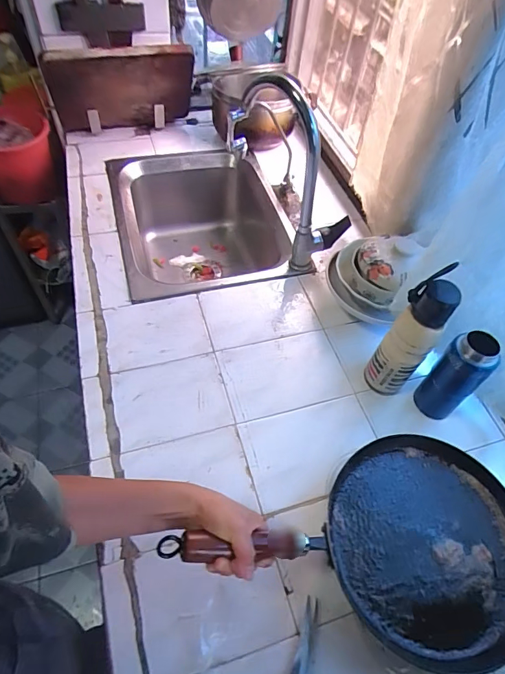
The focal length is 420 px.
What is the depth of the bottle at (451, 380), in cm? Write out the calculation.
Opposite edges: (491, 335), (421, 413)
Real size ≈ 17.2 cm
Apparent size = √((491 − 421)² + (413 − 335)²) = 105 px
Depth = focal length × real size ÷ apparent size = 420 × 17.2 ÷ 105 = 68.8 cm
